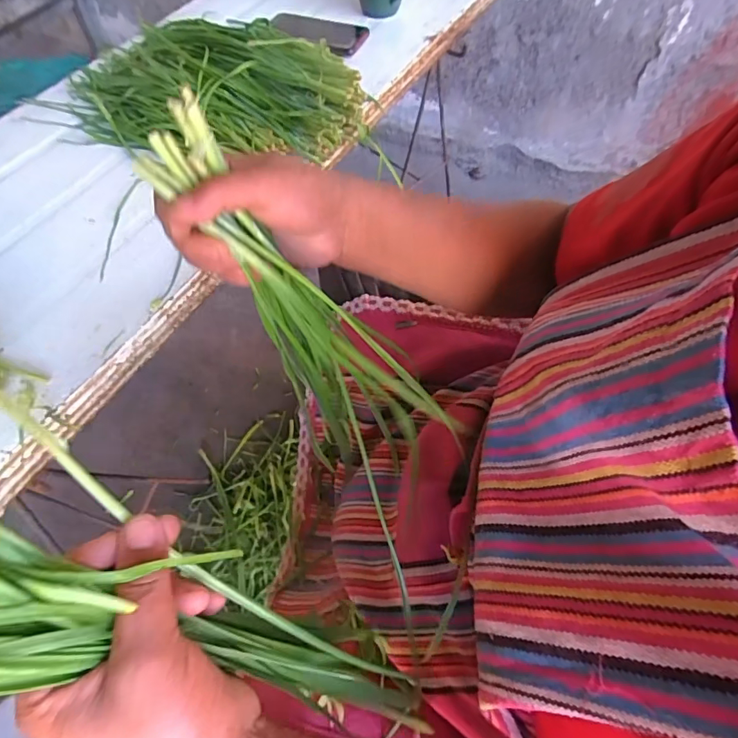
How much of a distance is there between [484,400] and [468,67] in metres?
1.052

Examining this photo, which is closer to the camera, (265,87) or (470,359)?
(470,359)

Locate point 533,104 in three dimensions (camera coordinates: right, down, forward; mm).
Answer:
(384, -623, 1109)

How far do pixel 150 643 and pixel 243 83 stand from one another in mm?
621

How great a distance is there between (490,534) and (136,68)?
745 millimetres

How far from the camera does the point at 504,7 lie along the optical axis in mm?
988

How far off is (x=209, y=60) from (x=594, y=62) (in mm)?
820

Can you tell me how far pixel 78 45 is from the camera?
1.773 meters

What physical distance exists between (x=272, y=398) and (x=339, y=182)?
725 millimetres

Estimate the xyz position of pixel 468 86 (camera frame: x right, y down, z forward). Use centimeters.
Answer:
(24.3, -69.8, 115.7)

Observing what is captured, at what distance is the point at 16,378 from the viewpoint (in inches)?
16.19

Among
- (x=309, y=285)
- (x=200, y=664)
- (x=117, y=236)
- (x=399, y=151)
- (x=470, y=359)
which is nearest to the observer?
(x=200, y=664)

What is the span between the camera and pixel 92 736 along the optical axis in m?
0.164

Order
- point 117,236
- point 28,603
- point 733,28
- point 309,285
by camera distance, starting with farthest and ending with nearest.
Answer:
point 733,28, point 117,236, point 309,285, point 28,603

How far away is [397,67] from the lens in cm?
75.3

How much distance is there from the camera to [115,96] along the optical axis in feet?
2.045

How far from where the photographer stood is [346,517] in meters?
0.433

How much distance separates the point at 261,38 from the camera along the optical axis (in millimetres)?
598

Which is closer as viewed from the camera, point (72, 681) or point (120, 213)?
point (72, 681)

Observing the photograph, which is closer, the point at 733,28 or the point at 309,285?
the point at 309,285

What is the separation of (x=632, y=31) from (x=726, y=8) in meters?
0.144

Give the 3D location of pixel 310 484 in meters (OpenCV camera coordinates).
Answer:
(-0.073, 0.142, 0.570)

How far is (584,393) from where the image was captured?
7.77 inches
